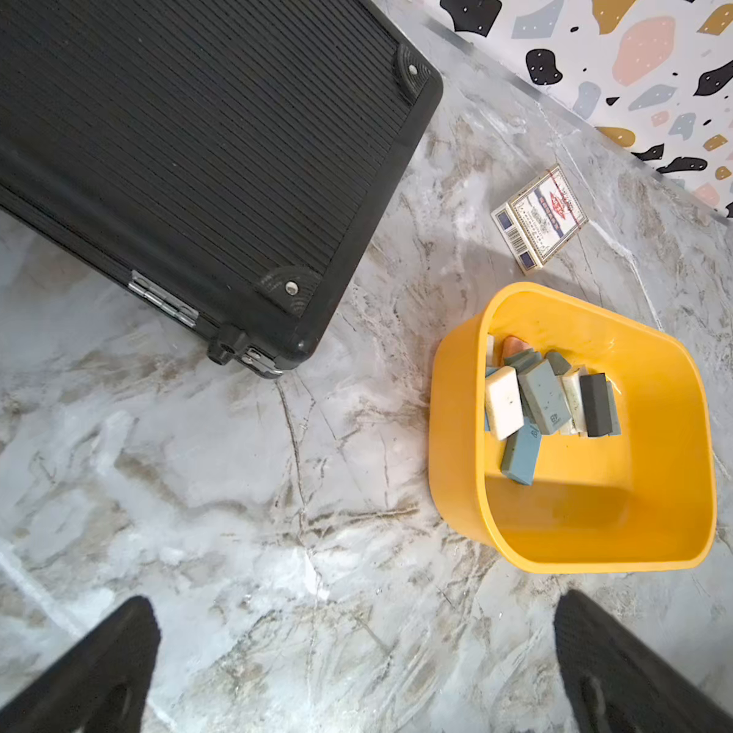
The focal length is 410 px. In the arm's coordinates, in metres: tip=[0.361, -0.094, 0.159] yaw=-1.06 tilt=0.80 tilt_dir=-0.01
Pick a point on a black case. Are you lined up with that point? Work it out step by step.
Black case: pixel (94, 127)
Going straight down, the gripper lands at: (233, 534)
Offset right in the image ≈ -0.075 m
Offset up in the image ≈ 0.158 m
Image right, in the arm's axes = (cos(yaw), sin(yaw)) = (cos(-1.06), sin(-1.06)) = (0.489, -0.872)
Image up, in the arm's axes = (-sin(yaw), cos(yaw)) = (0.872, 0.489)
Move = offset right × image right + offset up × image up = -0.075 × (0.489, -0.872) + 0.158 × (0.872, 0.489) = (0.101, 0.143) m
Target = tip + move = (0.361, -0.094) + (0.101, 0.143) = (0.462, 0.049) m
Length of the move = √(0.101² + 0.143²) = 0.175 m
Lined up (within 0.02 m)? 0.175 ≥ 0.02, so no
